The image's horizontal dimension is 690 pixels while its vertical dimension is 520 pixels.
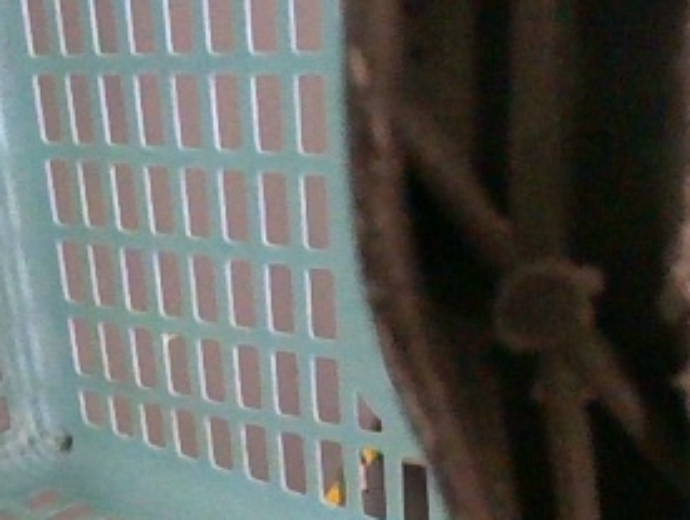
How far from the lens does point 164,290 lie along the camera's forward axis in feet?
1.047

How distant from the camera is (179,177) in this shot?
306 mm

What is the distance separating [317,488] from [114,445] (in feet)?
0.285

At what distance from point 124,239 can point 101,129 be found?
34 mm

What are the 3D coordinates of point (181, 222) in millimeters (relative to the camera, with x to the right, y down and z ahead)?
(-49, -11, 309)

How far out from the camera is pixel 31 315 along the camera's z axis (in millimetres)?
352

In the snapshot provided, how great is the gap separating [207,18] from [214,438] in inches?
4.95

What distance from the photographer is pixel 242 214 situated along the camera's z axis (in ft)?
0.969

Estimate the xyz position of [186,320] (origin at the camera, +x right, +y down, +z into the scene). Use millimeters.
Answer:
(-49, 19, 317)

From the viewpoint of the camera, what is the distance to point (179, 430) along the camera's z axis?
0.326 meters

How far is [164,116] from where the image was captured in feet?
0.997

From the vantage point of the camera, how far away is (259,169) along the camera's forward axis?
0.288 metres

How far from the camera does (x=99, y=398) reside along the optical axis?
0.346 metres
